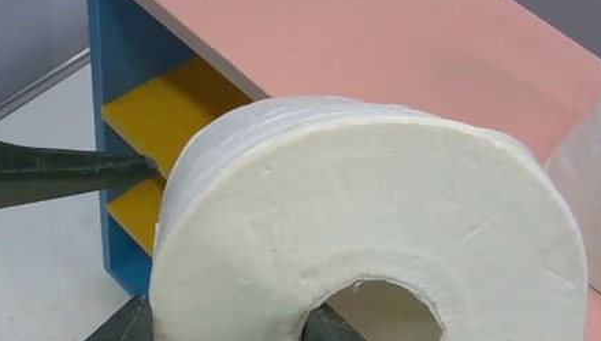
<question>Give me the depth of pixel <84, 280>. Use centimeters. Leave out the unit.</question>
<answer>64.3</answer>
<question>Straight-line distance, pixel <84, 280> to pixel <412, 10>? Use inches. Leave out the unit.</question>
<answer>18.1</answer>
